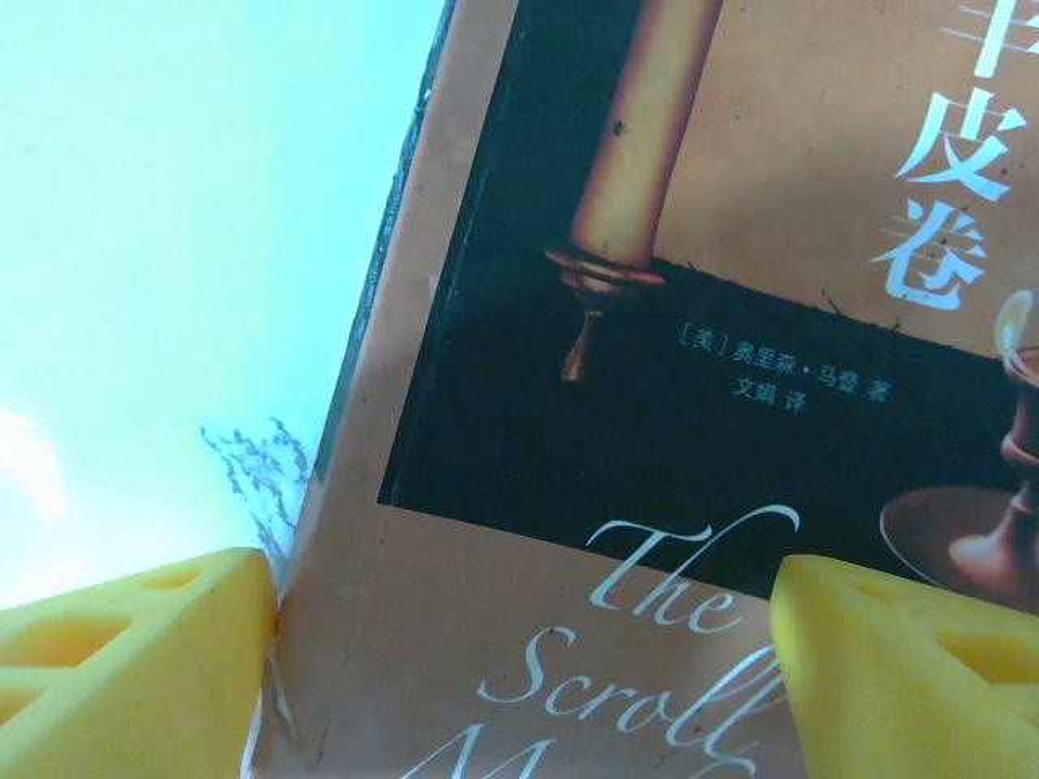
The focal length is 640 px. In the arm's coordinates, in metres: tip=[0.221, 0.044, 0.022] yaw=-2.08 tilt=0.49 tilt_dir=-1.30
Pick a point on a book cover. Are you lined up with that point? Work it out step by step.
Book cover: at (684, 325)
Where the gripper would land: (523, 584)
Gap right in the image ≈ 0.023 m
Gap up in the image ≈ 0.039 m
Image right, in the arm's axes = (cos(yaw), sin(yaw)) = (cos(-2.08), sin(-2.08)) = (-0.487, -0.873)
Image up, in the arm's axes = (-sin(yaw), cos(yaw)) = (0.873, -0.487)
Move = gap right × image right + gap up × image up = 0.023 × (-0.487, -0.873) + 0.039 × (0.873, -0.487) = (0.023, -0.039) m
New position = tip + move = (0.221, 0.044) + (0.023, -0.039) = (0.244, 0.005) m
Distance to move = √(0.023² + (-0.039)²) = 0.045 m
Lined up (within 0.02 m)? 0.045 ≥ 0.02, so no
